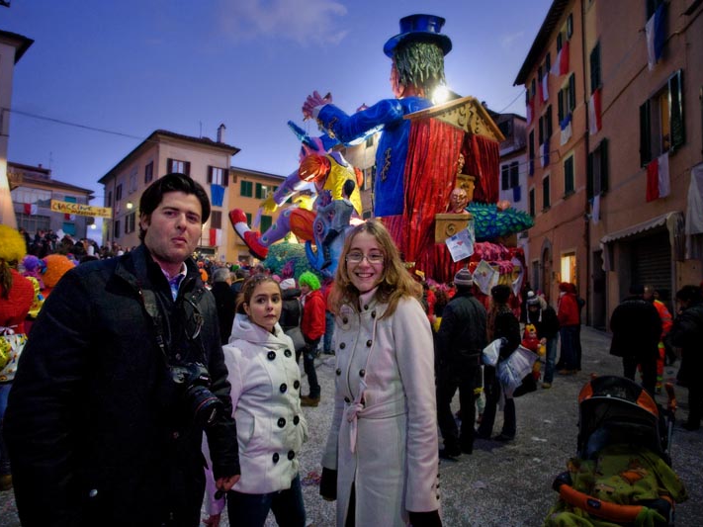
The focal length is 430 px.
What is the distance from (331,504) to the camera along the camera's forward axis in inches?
126

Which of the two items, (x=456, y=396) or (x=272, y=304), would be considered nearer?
(x=272, y=304)

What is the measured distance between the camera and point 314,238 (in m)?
10.3

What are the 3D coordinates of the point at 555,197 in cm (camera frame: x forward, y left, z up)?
(1914, -905, 295)

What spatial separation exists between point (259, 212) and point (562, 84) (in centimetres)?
1368

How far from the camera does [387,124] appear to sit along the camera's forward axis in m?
8.30

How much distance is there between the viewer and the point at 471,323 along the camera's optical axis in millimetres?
4248

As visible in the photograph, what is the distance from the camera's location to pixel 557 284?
18.0 meters

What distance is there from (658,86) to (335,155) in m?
7.96

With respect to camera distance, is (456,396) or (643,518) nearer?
(643,518)

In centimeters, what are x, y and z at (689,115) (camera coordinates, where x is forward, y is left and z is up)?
(907, -712, 313)

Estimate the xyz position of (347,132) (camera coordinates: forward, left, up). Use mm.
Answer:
(8445, 80, 2564)

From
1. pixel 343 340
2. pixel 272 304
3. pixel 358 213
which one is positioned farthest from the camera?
pixel 358 213

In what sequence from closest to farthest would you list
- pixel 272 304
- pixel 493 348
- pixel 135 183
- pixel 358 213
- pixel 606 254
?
1. pixel 272 304
2. pixel 493 348
3. pixel 358 213
4. pixel 606 254
5. pixel 135 183

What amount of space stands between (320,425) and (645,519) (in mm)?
3237

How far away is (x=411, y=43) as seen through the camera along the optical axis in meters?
8.53

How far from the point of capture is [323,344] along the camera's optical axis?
29.3ft

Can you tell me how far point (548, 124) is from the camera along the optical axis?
20.2 metres

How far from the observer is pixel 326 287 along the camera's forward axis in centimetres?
909

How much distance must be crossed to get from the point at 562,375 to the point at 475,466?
15.3 feet

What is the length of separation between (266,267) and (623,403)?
1131 centimetres

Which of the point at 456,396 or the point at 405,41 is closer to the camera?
the point at 456,396

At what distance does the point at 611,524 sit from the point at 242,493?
1895mm
